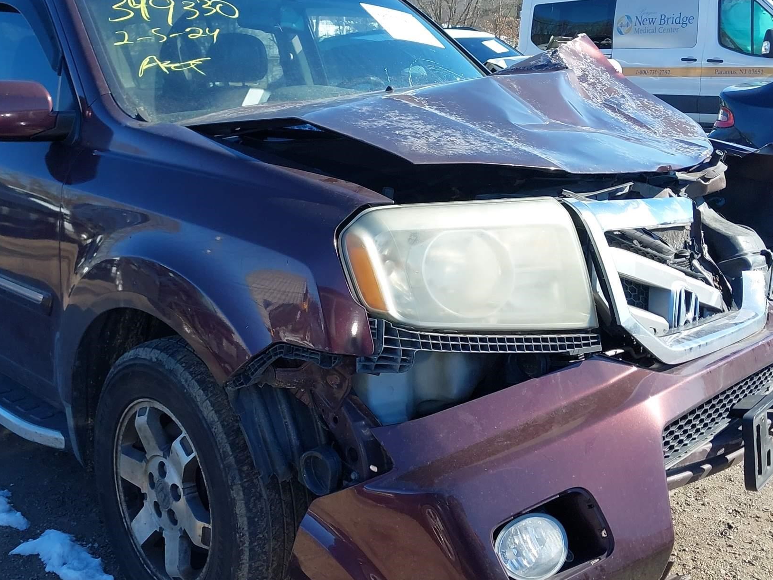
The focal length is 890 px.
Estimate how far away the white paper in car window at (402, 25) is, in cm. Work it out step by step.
Edge pixels: (360, 3), (443, 46)
Physical span ≈ 39.4 cm
Span in the image = √((443 − 360)² + (46 − 3)²) = 93 px
Distance = focal length × physical span ÷ span in the image = 890 × 39.4 ÷ 93 = 377.1 cm
